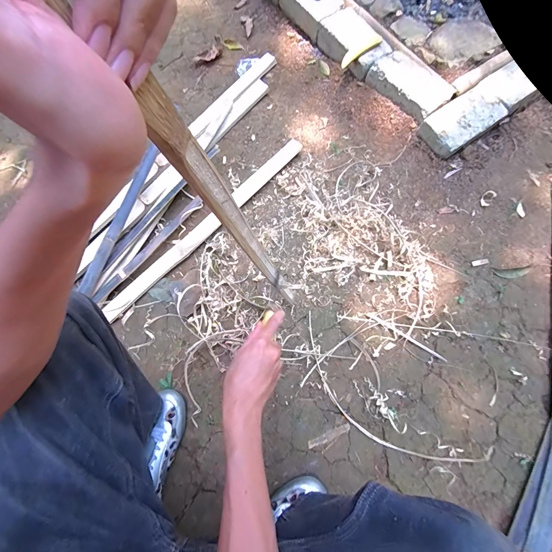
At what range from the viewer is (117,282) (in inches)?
27.12

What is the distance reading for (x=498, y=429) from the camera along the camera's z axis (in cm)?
58.3

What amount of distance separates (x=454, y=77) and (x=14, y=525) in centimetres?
121.1

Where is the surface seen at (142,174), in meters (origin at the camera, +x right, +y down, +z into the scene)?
(-0.334, -0.255, 0.747)

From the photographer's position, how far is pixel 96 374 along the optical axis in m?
0.321

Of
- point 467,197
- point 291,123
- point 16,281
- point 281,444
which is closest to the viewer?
point 16,281

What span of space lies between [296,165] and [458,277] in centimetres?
47.7

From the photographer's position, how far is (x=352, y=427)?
23.58 inches

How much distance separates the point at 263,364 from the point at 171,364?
32.5cm

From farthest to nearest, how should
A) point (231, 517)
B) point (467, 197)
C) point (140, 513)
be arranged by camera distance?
point (467, 197) → point (140, 513) → point (231, 517)

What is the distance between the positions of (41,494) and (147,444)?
25.3cm

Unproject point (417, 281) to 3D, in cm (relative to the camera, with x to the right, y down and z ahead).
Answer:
(31.4, 1.1, 66.0)

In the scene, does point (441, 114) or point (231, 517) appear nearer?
point (231, 517)

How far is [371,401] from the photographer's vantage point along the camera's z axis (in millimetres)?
605

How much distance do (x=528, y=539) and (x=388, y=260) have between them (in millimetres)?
545

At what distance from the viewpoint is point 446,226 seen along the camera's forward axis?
0.711m

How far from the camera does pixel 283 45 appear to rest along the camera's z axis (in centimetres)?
93.5

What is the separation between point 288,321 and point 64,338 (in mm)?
433

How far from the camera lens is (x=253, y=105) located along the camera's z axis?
86.0 cm

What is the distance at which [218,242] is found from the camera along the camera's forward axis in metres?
0.722

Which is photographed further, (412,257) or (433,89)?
(433,89)

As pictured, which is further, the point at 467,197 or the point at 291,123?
the point at 291,123

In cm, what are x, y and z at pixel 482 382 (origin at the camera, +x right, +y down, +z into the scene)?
(42.1, 21.6, 60.6)
